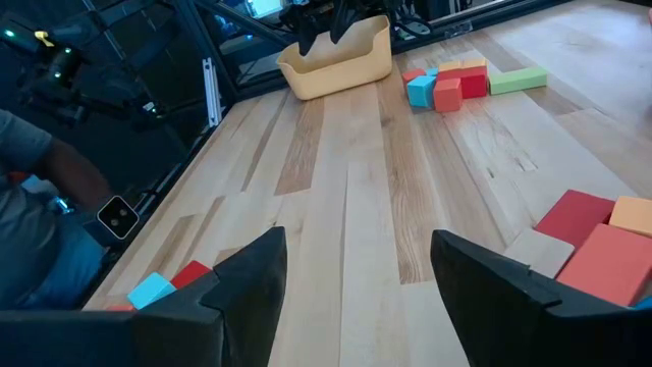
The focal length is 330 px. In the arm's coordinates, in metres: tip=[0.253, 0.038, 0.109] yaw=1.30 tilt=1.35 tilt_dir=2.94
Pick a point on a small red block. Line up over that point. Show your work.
Small red block: at (607, 269)
Spot straight below the gripper: below the picture
Error right in the picture: about 0.113 m
Error up in the picture: about 0.039 m
Picture right, in the arm's axes = (cos(yaw), sin(yaw)) = (cos(1.30), sin(1.30)) = (0.267, 0.964)
Picture up, in the arm's axes = (-sin(yaw), cos(yaw)) = (-0.964, 0.267)
Move = error right * picture right + error up * picture up = 0.113 * (0.267, 0.964) + 0.039 * (-0.964, 0.267) = (-0.007, 0.119) m
Goal = tip + move = (0.253, 0.038) + (-0.007, 0.119) = (0.246, 0.157) m
Length of the move = sqrt((-0.007)^2 + 0.119^2) = 0.119 m
Lined up to begin with (within 0.02 m)? 0.119 >= 0.02, so no
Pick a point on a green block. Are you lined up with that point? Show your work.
Green block: at (522, 80)
Spot straight below the gripper: below the picture
Error right in the picture: about 0.201 m
Error up in the picture: about 0.326 m
Picture right, in the arm's axes = (cos(yaw), sin(yaw)) = (cos(1.30), sin(1.30)) = (0.267, 0.964)
Picture up, in the arm's axes = (-sin(yaw), cos(yaw)) = (-0.964, 0.267)
Move = error right * picture right + error up * picture up = 0.201 * (0.267, 0.964) + 0.326 * (-0.964, 0.267) = (-0.261, 0.281) m
Goal = tip + move = (0.253, 0.038) + (-0.261, 0.281) = (-0.008, 0.319) m
Length of the move = sqrt((-0.261)^2 + 0.281^2) = 0.384 m
Lined up (within 0.02 m)? 0.384 >= 0.02, so no
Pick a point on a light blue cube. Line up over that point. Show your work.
Light blue cube: at (422, 86)
Spot straight below the gripper: below the picture
Error right in the picture: about 0.087 m
Error up in the picture: about 0.355 m
Picture right, in the arm's axes = (cos(yaw), sin(yaw)) = (cos(1.30), sin(1.30)) = (0.267, 0.964)
Picture up, in the arm's axes = (-sin(yaw), cos(yaw)) = (-0.964, 0.267)
Move = error right * picture right + error up * picture up = 0.087 * (0.267, 0.964) + 0.355 * (-0.964, 0.267) = (-0.319, 0.179) m
Goal = tip + move = (0.253, 0.038) + (-0.319, 0.179) = (-0.066, 0.217) m
Length of the move = sqrt((-0.319)^2 + 0.179^2) = 0.366 m
Lined up to begin with (within 0.02 m)? 0.366 >= 0.02, so no
